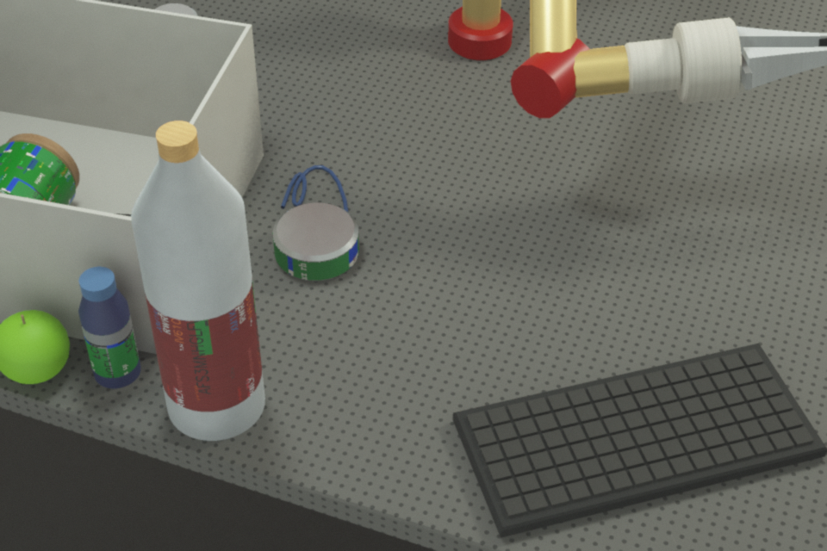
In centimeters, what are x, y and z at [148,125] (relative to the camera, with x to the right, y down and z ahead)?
(-29.0, -16.5, 144.9)

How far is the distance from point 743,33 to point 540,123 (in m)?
0.28

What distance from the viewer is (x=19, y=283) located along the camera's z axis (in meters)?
1.22

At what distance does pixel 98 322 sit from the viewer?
1.15 metres

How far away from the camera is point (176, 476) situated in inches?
89.96

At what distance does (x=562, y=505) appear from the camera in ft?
3.63

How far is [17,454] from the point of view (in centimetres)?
231.5

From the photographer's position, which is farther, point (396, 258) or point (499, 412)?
point (396, 258)

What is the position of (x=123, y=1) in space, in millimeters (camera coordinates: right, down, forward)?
(-362, -343, 1654)

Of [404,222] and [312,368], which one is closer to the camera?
[312,368]

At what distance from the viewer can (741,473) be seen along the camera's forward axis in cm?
113.8

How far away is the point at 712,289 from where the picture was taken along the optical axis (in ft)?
4.29

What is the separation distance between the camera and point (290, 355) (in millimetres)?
1240

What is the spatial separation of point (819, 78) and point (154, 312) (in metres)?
0.88

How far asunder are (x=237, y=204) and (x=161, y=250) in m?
0.07

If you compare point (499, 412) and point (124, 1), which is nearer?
point (499, 412)

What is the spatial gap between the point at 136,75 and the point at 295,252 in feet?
0.94

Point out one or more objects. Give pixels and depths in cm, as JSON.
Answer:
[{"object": "bottle", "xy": [108, 330], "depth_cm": 115.4}]
